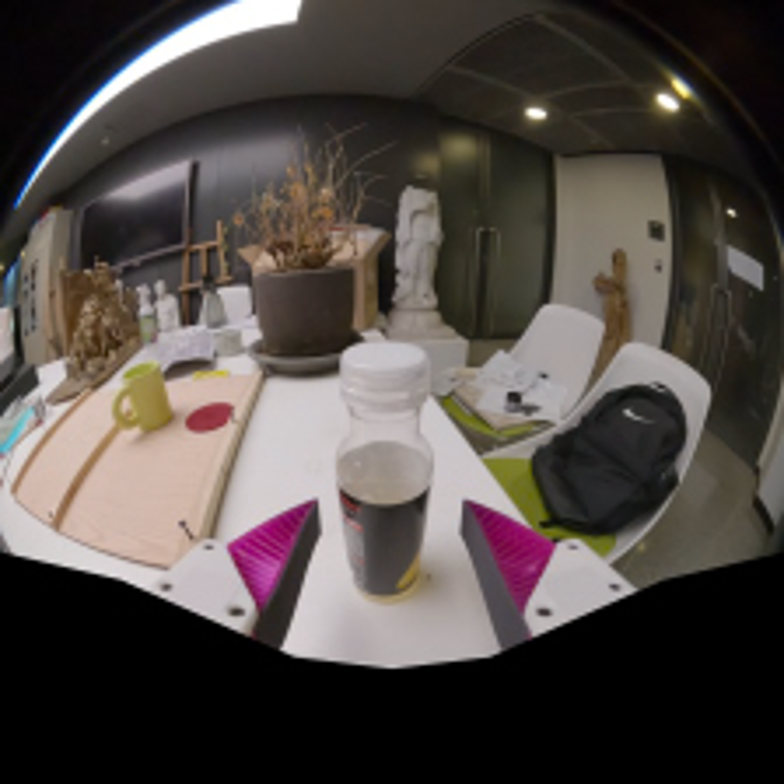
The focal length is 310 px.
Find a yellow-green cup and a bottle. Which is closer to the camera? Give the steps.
Yellow-green cup: pixel (141, 386), depth: about 34.9 cm
Bottle: pixel (386, 463), depth: about 14.1 cm
Depths: 14.1 < 34.9
Closer to the camera: bottle
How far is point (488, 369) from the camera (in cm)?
128.7
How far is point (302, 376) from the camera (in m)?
0.591
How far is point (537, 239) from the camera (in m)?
3.217
